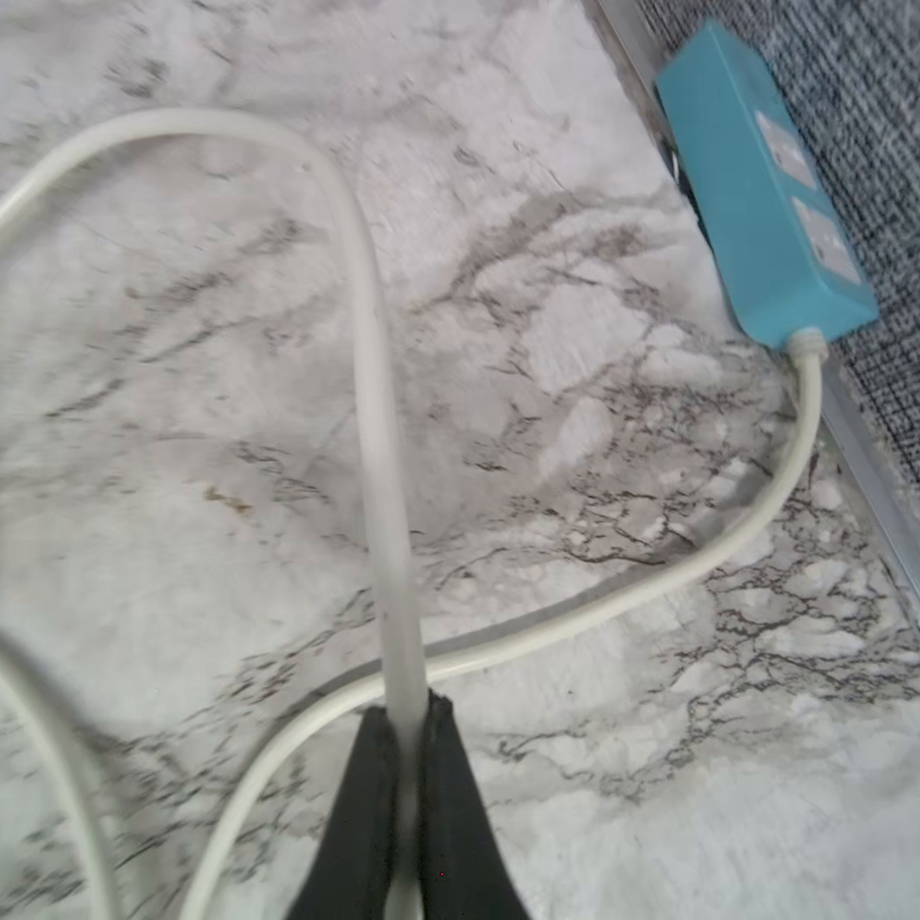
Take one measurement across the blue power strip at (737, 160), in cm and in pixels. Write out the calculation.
Physical span ≈ 14.3 cm
Edges: (685, 45), (814, 327)
Span in the image = √((814 − 685)² + (327 − 45)²) = 310 px
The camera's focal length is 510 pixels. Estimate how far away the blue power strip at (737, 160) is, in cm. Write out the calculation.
Distance = focal length × physical span / span in the image = 510 × 14.3 / 310 = 23.5 cm
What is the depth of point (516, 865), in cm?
17.2
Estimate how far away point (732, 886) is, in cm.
17.3
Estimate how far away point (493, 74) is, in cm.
26.1
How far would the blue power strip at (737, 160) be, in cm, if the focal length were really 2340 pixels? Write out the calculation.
Distance = focal length × physical span / span in the image = 2340 × 14.3 / 310 = 107.9 cm
